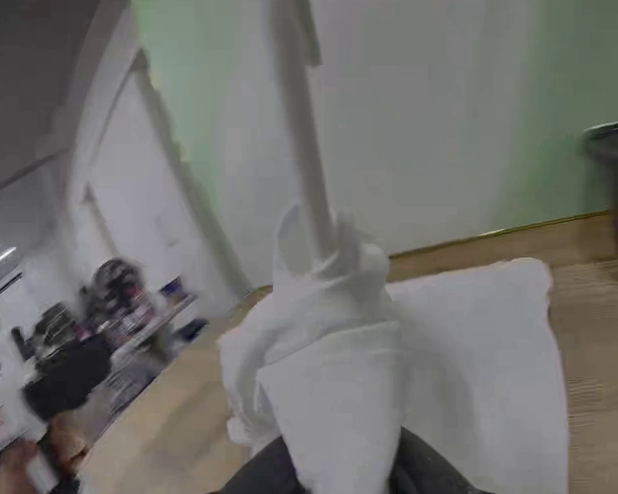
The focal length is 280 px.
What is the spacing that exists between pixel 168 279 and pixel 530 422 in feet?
9.07

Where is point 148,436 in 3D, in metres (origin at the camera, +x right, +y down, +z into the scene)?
(-0.272, 0.285, 0.336)

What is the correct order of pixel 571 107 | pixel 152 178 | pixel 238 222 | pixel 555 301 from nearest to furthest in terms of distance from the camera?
pixel 555 301 → pixel 571 107 → pixel 238 222 → pixel 152 178

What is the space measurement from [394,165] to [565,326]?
372 millimetres

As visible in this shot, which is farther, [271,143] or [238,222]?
[238,222]

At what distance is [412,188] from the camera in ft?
1.54

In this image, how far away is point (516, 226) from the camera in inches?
15.42

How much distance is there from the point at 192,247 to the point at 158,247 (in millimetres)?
585

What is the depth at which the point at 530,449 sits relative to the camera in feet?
0.34

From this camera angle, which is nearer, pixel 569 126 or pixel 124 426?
pixel 569 126

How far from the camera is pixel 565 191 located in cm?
32.2

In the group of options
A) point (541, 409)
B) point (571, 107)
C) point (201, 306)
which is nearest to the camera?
point (541, 409)

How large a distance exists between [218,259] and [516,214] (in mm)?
738

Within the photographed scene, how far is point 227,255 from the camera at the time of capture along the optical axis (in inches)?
30.73

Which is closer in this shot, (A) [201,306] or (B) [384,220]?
(B) [384,220]

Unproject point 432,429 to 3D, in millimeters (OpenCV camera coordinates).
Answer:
(87, 132, 160)

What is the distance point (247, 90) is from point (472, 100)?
1.433 ft

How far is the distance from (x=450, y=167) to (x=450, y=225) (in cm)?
10.6

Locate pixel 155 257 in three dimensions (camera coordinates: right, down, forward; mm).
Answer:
(-1449, 56, 2429)

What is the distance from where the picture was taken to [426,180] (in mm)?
450

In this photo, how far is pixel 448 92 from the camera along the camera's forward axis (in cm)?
37.1

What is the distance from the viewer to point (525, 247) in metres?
0.33

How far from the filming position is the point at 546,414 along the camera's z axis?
119 millimetres
